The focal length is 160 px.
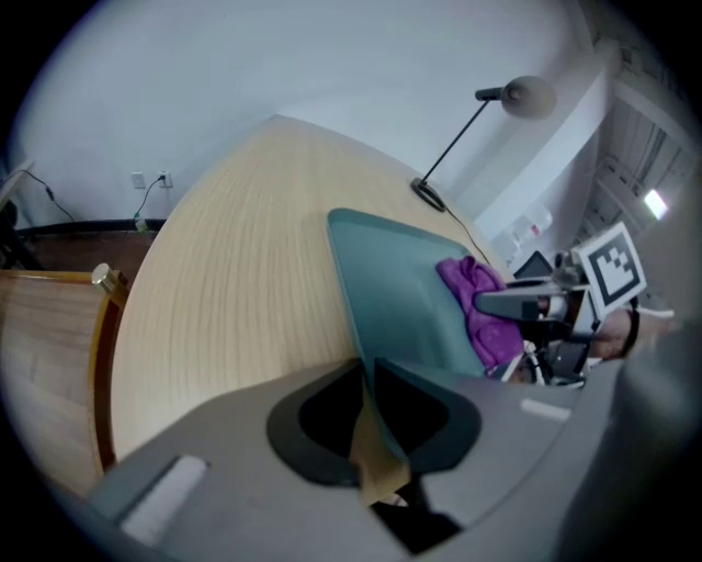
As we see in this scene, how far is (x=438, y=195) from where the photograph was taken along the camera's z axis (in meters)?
0.538

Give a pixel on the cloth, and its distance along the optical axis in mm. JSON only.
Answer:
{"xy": [498, 339], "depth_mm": 150}

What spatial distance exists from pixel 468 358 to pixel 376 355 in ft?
0.390

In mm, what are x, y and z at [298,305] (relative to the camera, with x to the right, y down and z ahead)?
(-40, 20, 116)

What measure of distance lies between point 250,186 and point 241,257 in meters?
0.112

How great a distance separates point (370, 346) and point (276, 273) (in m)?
0.095

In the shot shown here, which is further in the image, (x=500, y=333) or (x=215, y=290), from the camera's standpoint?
(x=500, y=333)

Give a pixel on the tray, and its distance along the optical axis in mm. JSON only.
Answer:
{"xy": [399, 280], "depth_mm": 175}

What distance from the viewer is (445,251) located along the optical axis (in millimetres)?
270

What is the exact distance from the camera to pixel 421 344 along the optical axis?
5.70 inches

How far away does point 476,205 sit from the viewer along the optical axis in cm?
91.2

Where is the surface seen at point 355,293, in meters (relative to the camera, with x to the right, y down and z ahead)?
(0.002, 0.013, 0.147)

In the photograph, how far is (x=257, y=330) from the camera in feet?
0.305

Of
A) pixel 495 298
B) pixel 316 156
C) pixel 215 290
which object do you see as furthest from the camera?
pixel 316 156

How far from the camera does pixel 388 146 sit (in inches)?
27.67

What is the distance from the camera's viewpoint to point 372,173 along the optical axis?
1.240 ft

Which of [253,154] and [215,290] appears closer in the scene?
[215,290]

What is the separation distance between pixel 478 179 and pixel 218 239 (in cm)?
138.9

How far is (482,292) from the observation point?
0.169 meters
